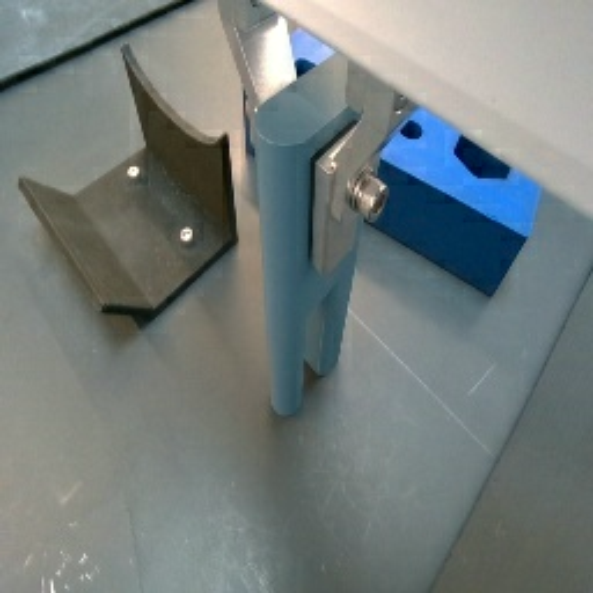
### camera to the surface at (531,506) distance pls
~17.9 centimeters

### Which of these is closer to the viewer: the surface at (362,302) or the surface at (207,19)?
the surface at (362,302)

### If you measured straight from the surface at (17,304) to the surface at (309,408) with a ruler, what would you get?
~21.5 centimeters

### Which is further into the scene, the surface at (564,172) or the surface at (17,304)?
the surface at (17,304)

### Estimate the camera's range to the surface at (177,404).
~22.6 centimeters

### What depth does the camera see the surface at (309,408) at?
~22.7 centimeters

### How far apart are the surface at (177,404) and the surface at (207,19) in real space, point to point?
~38.5 centimeters

